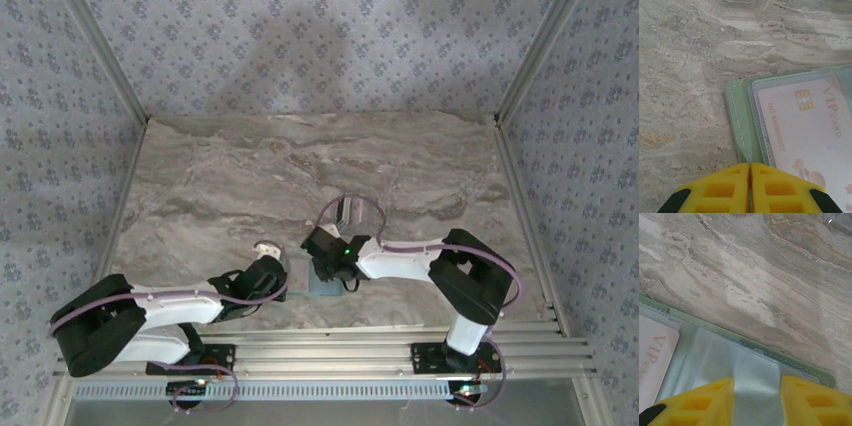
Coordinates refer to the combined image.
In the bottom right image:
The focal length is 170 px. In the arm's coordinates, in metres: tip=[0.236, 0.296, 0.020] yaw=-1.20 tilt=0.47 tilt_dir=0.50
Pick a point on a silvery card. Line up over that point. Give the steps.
Silvery card: pixel (641, 364)
Going straight down, the gripper lands at: (759, 382)
Offset right in the image ≈ -0.068 m
Offset up in the image ≈ 0.011 m
Image right, in the arm's axes = (cos(yaw), sin(yaw)) = (cos(-1.20), sin(-1.20)) = (0.362, -0.932)
Image up, in the arm's axes = (-sin(yaw), cos(yaw)) = (0.932, 0.362)
Move = offset right × image right + offset up × image up = -0.068 × (0.362, -0.932) + 0.011 × (0.932, 0.362) = (-0.014, 0.067) m
New position = tip + move = (0.236, 0.296) + (-0.014, 0.067) = (0.222, 0.363) m
Distance to move = √((-0.014)² + 0.067²) = 0.068 m
Lined up already (within 0.02 m)? 0.068 ≥ 0.02, so no
